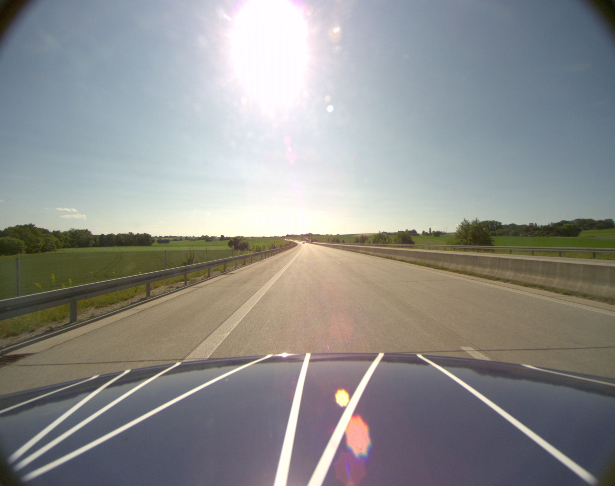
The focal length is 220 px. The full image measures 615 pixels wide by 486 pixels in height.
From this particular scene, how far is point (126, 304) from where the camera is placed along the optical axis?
618 centimetres

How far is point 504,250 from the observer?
947 inches

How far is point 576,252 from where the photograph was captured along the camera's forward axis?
15.7 meters

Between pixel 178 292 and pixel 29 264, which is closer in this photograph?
pixel 178 292

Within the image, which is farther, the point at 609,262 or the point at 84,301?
the point at 609,262

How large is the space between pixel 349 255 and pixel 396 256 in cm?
766

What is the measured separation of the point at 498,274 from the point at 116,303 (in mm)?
12462

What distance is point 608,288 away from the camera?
16.4 feet

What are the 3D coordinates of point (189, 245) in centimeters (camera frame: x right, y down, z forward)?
(-1271, 0, 2301)

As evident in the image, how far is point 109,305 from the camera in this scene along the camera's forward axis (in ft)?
19.2

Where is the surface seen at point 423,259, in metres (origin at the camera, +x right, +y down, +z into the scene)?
(6.98, 0.87, 13.17)

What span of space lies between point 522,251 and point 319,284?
24.6 metres

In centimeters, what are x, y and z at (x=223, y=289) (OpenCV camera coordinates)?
(-321, 166, 816)

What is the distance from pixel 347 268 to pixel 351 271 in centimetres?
134

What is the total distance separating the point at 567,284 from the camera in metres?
5.80

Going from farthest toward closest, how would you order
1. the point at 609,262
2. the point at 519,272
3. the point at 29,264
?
the point at 29,264, the point at 609,262, the point at 519,272

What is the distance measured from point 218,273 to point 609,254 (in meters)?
25.0

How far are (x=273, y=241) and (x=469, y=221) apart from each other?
51046 mm

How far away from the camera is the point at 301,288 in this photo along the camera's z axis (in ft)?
25.7

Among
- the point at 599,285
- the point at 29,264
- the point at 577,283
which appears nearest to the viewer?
the point at 599,285

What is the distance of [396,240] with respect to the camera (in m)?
59.2

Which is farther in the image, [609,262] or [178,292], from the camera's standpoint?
[609,262]

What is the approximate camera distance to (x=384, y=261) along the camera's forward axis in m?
16.7
